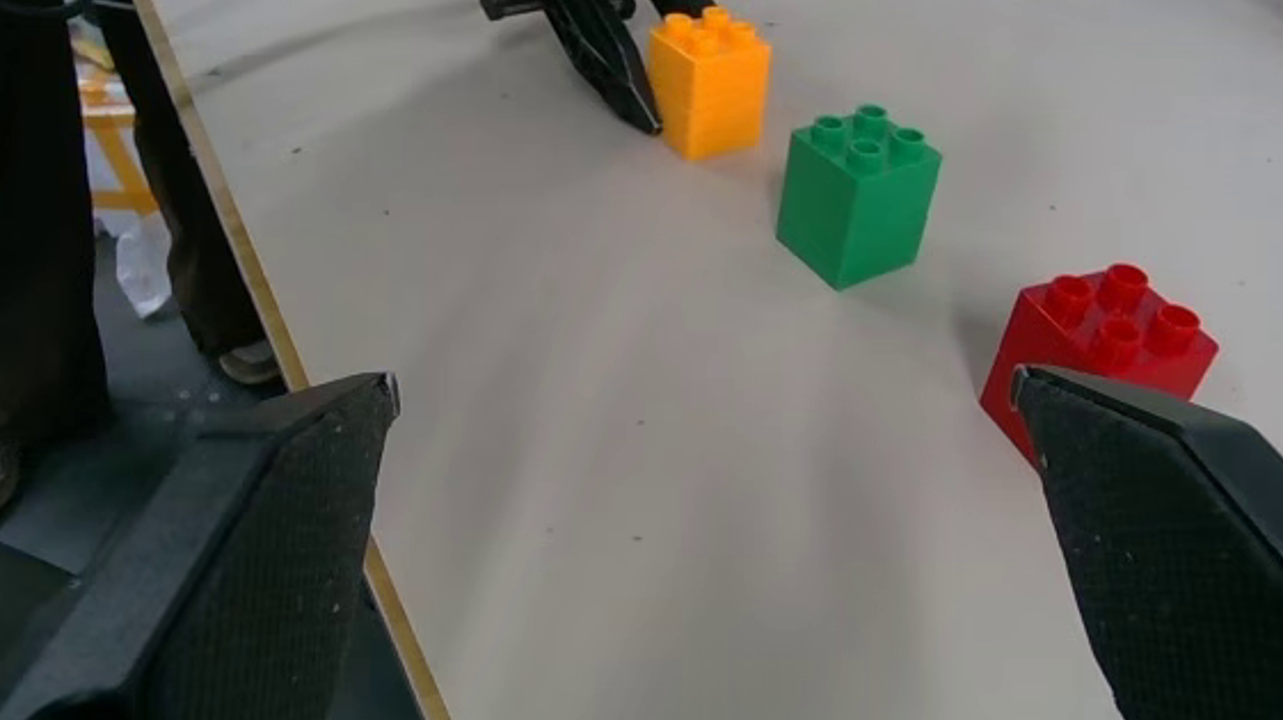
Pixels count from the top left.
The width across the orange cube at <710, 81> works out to 4.0cm.
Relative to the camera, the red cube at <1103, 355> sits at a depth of 19.7cm.
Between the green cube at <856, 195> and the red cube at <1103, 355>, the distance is 8.0cm.
